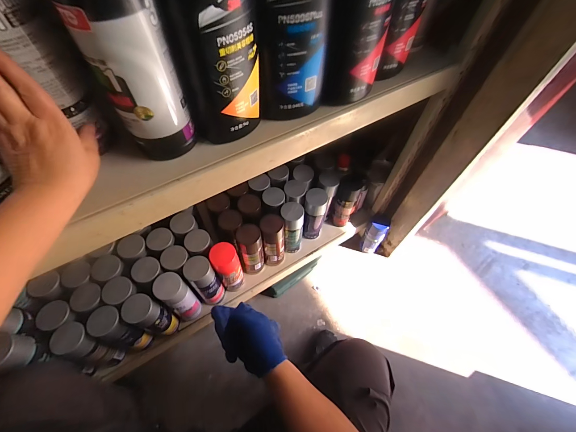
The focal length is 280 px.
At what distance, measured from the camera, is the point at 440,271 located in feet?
3.680

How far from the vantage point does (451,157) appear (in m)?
0.634

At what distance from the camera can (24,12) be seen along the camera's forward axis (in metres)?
0.246

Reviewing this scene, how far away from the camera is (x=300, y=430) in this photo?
0.379m

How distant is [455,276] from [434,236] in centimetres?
16.7

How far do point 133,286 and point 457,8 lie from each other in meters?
0.837

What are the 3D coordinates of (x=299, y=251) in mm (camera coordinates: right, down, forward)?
(36, 114, 883)

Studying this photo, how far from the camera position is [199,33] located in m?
0.266

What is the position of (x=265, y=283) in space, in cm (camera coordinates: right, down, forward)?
(-6.7, 20.5, 84.2)

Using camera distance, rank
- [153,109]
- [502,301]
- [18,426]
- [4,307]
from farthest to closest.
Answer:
[502,301] → [18,426] → [153,109] → [4,307]

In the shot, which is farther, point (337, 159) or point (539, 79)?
point (337, 159)

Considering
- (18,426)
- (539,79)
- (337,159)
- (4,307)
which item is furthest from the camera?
(337,159)

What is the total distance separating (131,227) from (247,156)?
0.173 m

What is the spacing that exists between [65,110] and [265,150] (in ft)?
0.751

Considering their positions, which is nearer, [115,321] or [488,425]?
[115,321]

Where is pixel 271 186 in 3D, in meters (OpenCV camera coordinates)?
(-0.047, -0.083, 0.785)

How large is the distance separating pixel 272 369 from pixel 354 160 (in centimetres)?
61.7

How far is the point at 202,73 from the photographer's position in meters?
0.298

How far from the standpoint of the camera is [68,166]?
0.910 feet

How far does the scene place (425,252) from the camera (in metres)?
1.135

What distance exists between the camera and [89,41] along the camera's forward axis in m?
0.239

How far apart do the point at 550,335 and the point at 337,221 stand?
0.890 meters

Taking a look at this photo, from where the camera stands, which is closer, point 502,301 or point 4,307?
point 4,307
